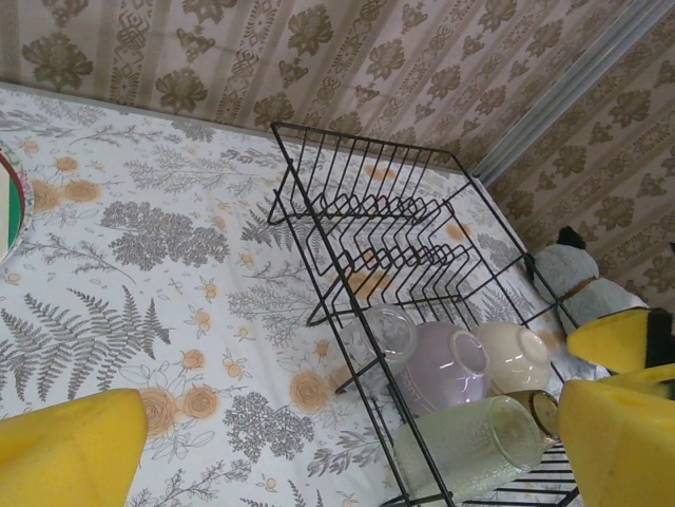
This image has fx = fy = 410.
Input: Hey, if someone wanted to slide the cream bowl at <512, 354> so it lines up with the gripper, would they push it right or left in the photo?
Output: left
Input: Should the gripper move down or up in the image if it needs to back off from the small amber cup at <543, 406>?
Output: up
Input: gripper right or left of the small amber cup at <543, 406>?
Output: left
